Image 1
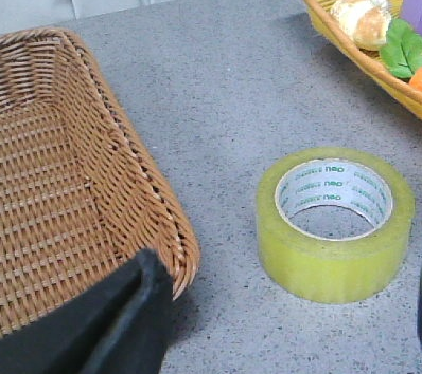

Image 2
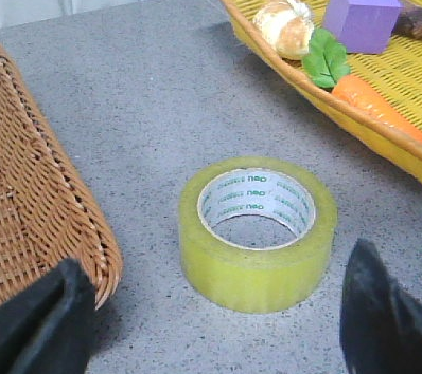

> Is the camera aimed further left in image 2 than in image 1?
no
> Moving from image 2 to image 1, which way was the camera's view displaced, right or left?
left
